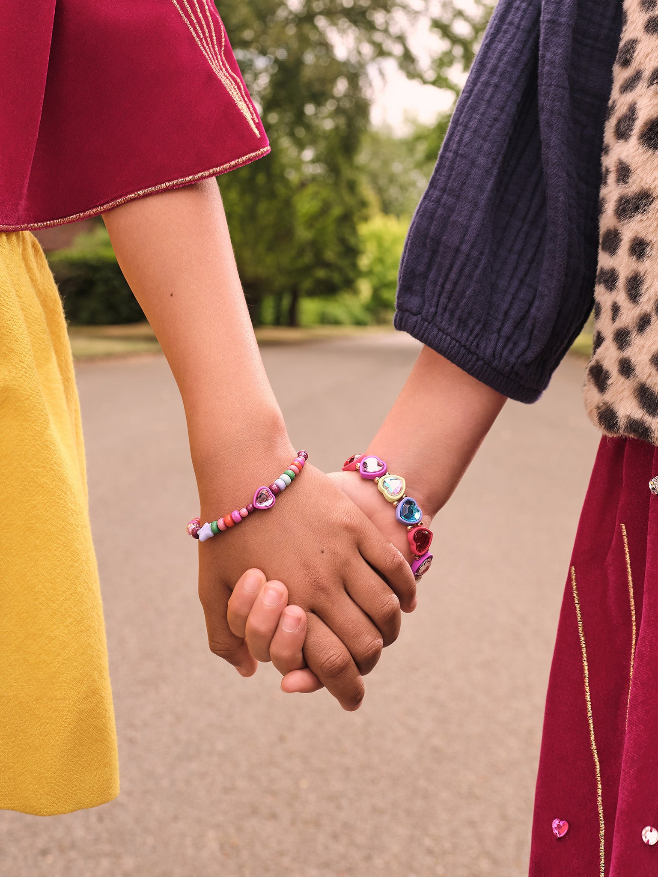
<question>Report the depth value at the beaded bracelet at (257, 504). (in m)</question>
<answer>0.433 metres</answer>
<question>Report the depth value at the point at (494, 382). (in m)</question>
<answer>0.468 metres</answer>
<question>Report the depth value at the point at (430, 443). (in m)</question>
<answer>0.482 metres</answer>
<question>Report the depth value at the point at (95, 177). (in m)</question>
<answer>0.434 metres</answer>
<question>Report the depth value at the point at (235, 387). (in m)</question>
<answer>0.440 metres</answer>
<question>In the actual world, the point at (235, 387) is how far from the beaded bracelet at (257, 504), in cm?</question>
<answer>4.7 centimetres</answer>
